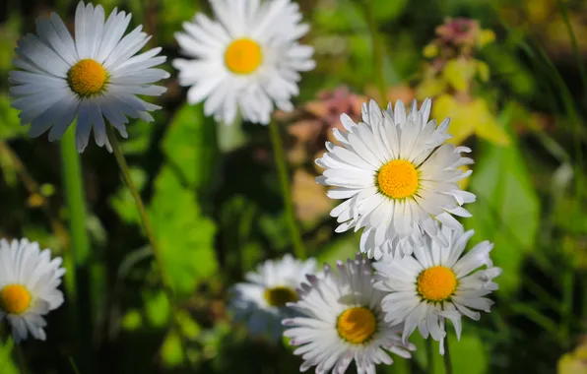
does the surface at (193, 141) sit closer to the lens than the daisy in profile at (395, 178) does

No

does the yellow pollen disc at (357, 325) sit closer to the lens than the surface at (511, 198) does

Yes

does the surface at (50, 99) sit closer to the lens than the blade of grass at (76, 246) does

Yes

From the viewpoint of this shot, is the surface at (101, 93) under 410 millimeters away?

Yes

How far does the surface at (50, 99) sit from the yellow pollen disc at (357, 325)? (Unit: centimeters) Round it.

Estimated: 6 centimeters.

